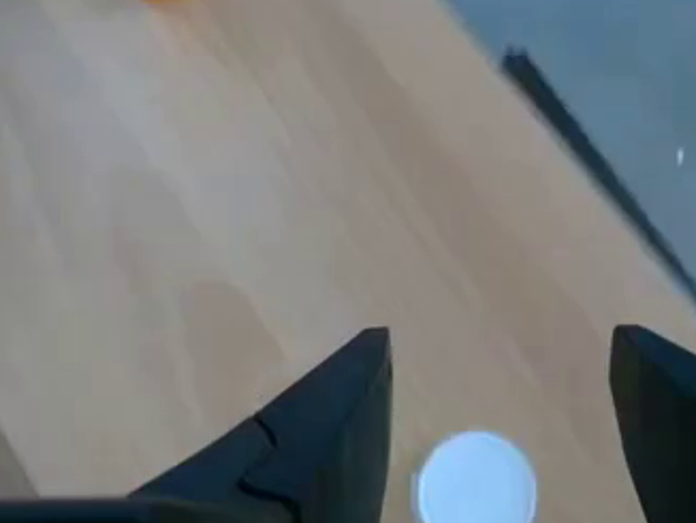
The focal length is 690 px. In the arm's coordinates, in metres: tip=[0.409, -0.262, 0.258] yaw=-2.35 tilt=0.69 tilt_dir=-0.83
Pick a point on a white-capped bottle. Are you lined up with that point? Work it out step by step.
White-capped bottle: pixel (477, 489)
Where the gripper would land if it went straight down: (466, 409)
Offset right in the image: about -0.002 m
Offset up in the image: about -0.022 m
Image right, in the arm's axes = (cos(yaw), sin(yaw)) = (cos(-2.35), sin(-2.35)) = (-0.703, -0.711)
Image up, in the arm's axes = (-sin(yaw), cos(yaw)) = (0.711, -0.703)
Move = offset right * image right + offset up * image up = -0.002 * (-0.703, -0.711) + (-0.022) * (0.711, -0.703) = (-0.014, 0.017) m
New position = tip + move = (0.409, -0.262) + (-0.014, 0.017) = (0.395, -0.245) m
Distance to move = sqrt((-0.014)^2 + 0.017^2) = 0.022 m
Lined up (within 0.02 m)? 0.022 >= 0.02, so no
